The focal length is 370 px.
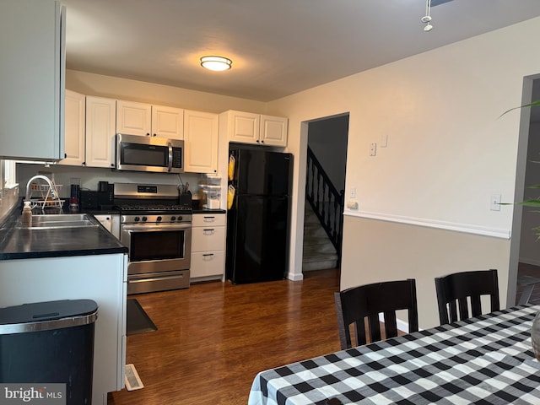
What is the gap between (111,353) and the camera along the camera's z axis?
6.43 ft

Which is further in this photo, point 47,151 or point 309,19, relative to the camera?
point 309,19

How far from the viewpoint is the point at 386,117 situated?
3.47 metres

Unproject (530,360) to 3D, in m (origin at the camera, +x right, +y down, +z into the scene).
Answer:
(0.80, 0.49, 1.13)

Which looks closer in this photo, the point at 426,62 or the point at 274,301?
the point at 426,62

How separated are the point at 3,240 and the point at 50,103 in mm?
796

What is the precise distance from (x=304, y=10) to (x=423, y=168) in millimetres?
1627

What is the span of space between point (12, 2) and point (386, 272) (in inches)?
130

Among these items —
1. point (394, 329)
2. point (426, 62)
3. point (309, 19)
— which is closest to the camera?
point (394, 329)

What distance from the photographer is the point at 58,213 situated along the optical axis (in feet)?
11.6

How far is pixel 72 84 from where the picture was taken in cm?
421

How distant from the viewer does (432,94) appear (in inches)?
121

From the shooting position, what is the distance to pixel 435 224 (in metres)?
3.02

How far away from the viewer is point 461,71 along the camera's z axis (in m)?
2.87

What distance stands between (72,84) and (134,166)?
119 centimetres

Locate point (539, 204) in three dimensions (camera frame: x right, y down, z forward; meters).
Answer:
(0.71, 0.01, 0.96)

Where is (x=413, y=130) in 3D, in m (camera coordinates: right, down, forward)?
(1.27, -0.64, 3.22)

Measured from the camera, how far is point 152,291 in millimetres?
4074

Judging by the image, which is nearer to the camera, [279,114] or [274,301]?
[274,301]

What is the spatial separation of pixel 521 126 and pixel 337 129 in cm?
447

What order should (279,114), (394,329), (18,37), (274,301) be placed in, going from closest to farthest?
1. (394,329)
2. (18,37)
3. (274,301)
4. (279,114)

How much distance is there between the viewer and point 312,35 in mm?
2863

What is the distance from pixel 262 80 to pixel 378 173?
5.72 feet
